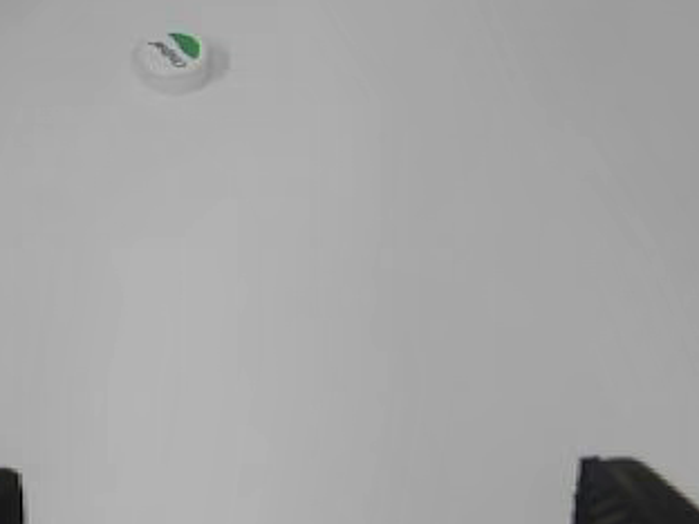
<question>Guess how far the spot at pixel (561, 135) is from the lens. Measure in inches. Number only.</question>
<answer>19.0</answer>
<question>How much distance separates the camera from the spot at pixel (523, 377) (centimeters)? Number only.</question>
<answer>40.1</answer>
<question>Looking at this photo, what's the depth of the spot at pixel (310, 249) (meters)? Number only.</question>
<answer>0.434</answer>
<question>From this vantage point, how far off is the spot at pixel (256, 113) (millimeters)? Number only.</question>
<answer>482</answer>
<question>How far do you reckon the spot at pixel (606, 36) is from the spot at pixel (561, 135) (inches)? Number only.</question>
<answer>2.8</answer>
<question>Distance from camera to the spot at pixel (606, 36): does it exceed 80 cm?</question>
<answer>no</answer>
